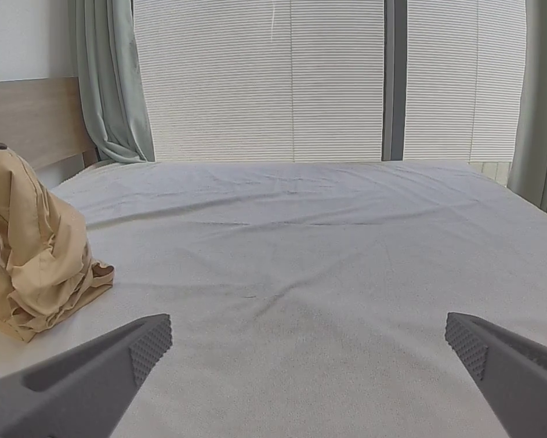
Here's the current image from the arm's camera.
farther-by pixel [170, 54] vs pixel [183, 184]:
9 inches
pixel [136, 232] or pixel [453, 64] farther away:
pixel [453, 64]
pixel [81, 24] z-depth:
47 inches
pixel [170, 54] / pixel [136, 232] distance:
43 inches
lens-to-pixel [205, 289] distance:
24 inches
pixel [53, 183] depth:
53 inches
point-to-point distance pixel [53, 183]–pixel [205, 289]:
50 inches
